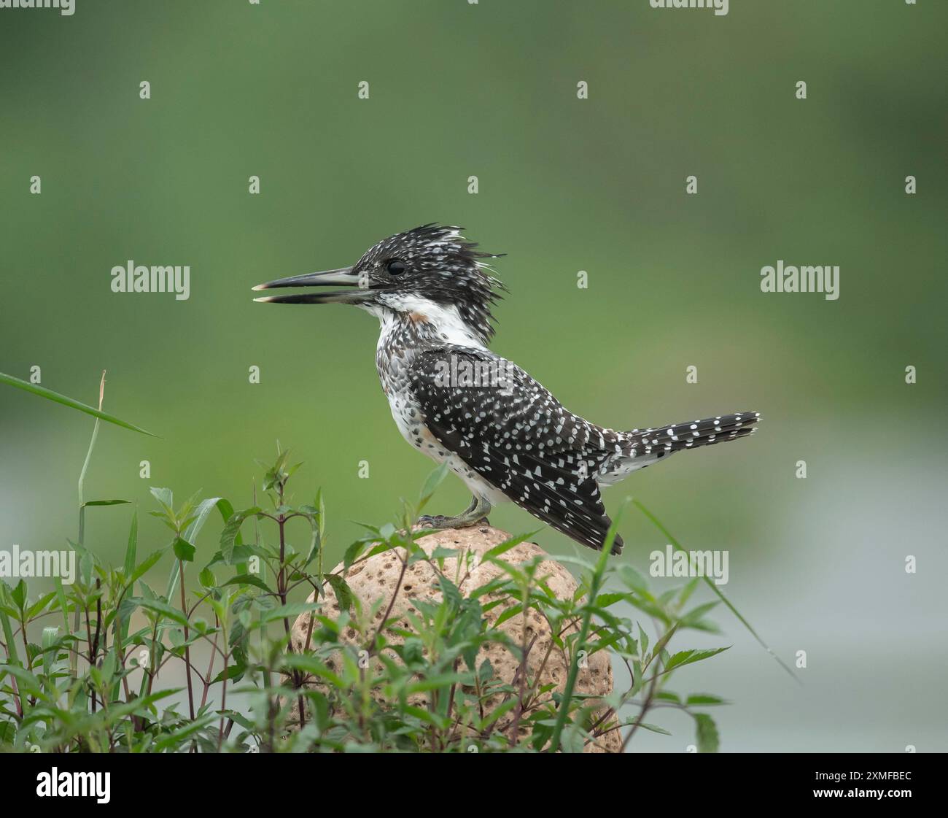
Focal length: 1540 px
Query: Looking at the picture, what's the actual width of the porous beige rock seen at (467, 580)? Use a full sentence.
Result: The real-world width of the porous beige rock seen at (467, 580) is close to 22.2 centimeters.
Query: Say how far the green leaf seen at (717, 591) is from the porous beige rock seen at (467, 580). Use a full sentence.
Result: The green leaf seen at (717, 591) and the porous beige rock seen at (467, 580) are 36.8 centimeters apart.
